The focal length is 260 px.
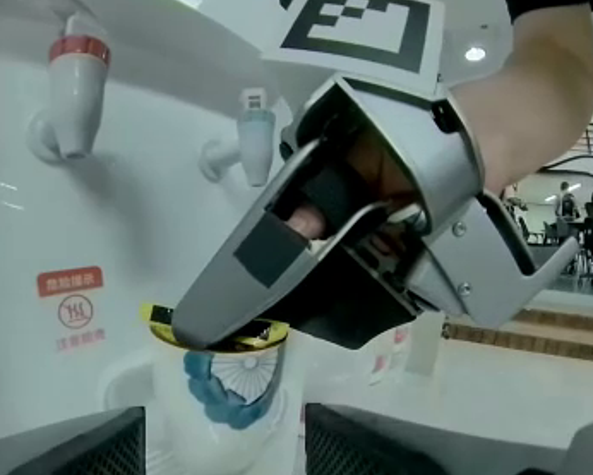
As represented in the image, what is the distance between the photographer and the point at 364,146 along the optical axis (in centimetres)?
12.6

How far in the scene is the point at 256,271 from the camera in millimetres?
118

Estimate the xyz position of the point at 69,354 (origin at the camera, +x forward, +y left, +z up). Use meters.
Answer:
(0.097, 0.124, -0.062)

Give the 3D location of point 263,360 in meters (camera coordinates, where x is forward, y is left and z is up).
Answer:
(0.108, 0.013, -0.056)

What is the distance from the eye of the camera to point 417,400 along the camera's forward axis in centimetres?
93.7

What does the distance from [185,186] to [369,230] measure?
0.426 ft

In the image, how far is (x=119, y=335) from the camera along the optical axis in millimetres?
126

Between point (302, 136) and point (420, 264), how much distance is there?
8.4 cm

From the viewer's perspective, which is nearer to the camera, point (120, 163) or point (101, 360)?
point (101, 360)

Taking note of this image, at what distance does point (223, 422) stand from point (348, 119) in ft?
0.51

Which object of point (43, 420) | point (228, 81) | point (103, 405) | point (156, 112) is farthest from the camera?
point (228, 81)

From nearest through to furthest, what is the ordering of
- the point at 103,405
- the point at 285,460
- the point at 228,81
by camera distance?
the point at 103,405 → the point at 228,81 → the point at 285,460

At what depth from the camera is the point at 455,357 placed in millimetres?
1405

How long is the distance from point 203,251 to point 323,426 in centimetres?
15.9

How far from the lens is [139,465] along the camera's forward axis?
0.05 metres

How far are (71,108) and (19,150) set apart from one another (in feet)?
0.19

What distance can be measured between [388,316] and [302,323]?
52 mm

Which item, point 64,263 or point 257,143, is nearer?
point 64,263

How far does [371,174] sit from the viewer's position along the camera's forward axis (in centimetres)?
12.7

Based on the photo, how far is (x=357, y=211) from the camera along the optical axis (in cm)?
12.5

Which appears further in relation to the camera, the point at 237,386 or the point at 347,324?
the point at 347,324

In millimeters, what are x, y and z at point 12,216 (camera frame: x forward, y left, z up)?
(80, 136, 18)

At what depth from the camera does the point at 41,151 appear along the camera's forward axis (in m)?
0.09
